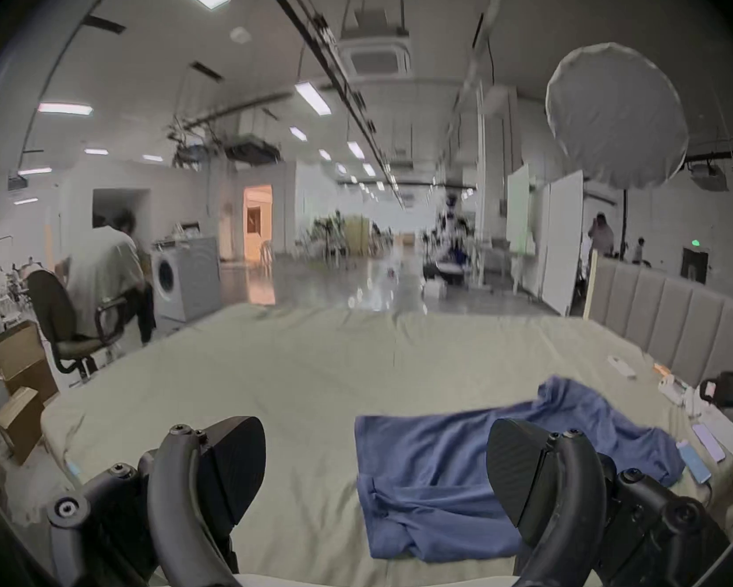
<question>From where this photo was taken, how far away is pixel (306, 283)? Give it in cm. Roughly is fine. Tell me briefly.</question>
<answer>427 centimeters from the camera.</answer>
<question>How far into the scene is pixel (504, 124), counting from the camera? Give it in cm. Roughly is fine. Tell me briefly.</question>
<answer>Estimated at 476 centimeters.</answer>
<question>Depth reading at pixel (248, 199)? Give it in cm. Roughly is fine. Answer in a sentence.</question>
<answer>Its depth is about 677 centimeters.</answer>
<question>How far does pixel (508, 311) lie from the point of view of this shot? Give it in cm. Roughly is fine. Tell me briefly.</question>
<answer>274 centimeters.</answer>
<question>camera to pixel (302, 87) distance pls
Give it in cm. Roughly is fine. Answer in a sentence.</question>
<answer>That's 325 centimeters.</answer>
